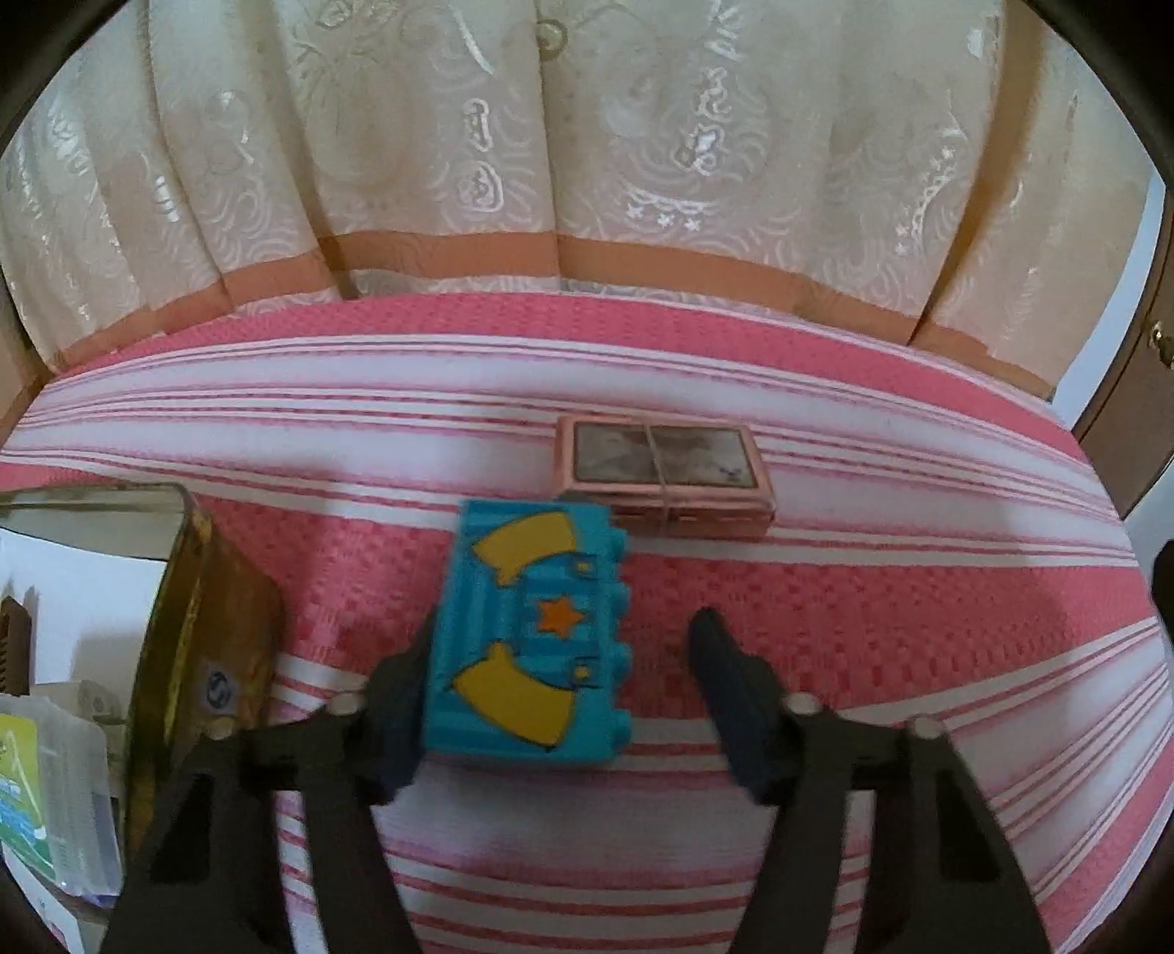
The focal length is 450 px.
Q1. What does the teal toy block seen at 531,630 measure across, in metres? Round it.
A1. 0.04 metres

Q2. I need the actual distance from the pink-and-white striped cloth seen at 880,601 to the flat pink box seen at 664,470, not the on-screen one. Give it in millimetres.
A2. That's roughly 105 millimetres.

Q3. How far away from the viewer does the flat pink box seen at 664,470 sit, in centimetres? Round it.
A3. The flat pink box seen at 664,470 sits about 16 centimetres away.

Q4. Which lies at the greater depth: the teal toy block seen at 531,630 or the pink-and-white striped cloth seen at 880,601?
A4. My answer is the pink-and-white striped cloth.

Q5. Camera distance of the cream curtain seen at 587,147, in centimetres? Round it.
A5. Around 19 centimetres.

